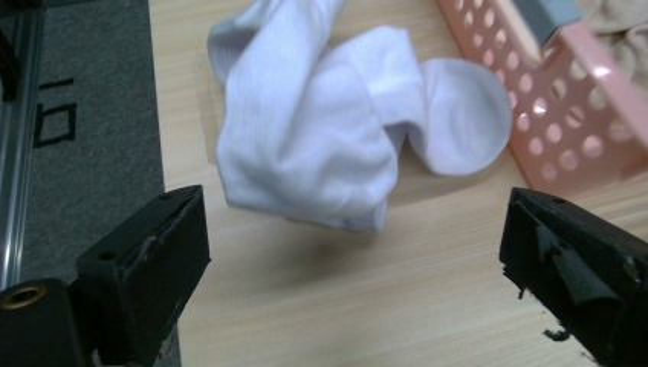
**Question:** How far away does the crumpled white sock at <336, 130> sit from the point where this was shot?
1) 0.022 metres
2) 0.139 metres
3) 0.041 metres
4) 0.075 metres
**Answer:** 2) 0.139 metres

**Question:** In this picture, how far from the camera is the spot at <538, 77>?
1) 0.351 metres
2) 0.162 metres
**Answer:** 2) 0.162 metres

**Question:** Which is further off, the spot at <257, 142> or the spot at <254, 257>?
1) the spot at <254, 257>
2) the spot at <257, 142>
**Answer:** 1) the spot at <254, 257>

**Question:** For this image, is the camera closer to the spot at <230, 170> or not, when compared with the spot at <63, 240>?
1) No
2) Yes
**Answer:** 2) Yes

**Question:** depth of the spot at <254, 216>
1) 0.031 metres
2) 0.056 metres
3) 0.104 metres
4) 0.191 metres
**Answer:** 4) 0.191 metres

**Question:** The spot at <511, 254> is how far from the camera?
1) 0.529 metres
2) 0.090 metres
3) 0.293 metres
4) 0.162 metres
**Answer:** 2) 0.090 metres

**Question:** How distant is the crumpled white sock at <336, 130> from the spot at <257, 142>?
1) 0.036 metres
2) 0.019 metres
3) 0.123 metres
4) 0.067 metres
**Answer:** 1) 0.036 metres

